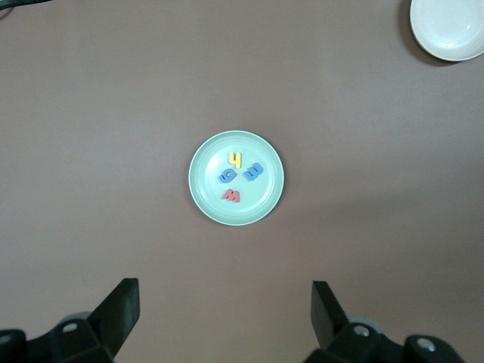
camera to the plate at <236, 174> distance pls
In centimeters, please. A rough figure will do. Roughly 63 centimeters.
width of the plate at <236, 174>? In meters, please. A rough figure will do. Roughly 0.20 meters.
